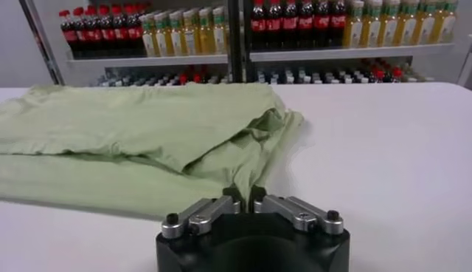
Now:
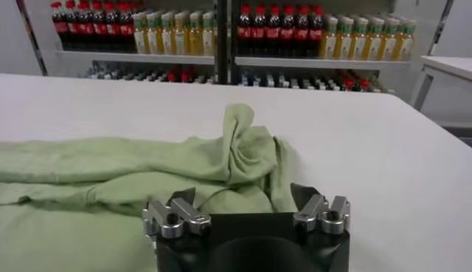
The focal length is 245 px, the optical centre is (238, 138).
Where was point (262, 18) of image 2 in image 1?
[277, 8]
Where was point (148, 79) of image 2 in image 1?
[160, 83]
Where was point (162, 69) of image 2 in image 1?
[174, 72]
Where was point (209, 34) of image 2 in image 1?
[220, 30]
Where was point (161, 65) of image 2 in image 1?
[173, 67]
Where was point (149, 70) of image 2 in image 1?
[160, 74]
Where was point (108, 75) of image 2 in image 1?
[120, 82]
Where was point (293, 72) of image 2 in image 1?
[314, 66]
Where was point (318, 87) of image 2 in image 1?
[343, 80]
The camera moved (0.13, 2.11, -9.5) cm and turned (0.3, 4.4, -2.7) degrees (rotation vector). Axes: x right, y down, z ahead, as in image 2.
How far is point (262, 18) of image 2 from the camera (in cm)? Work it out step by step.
Same point in image 1: (277, 8)
Lens distortion: small
Without the rotation = (277, 8) rotated by (-0.3, -4.4, 2.7) degrees = (264, 12)
Shift in y = 12 − 18 = -6 px, too small to triangulate
Estimated depth ≈ 119.4 cm
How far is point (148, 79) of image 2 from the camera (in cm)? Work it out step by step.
Same point in image 1: (160, 83)
Lens distortion: small
Without the rotation = (160, 83) rotated by (-0.3, -4.4, 2.7) degrees = (142, 79)
Shift in x = 142 − 148 = -6 px, too small to triangulate
Estimated depth ≈ 138.3 cm
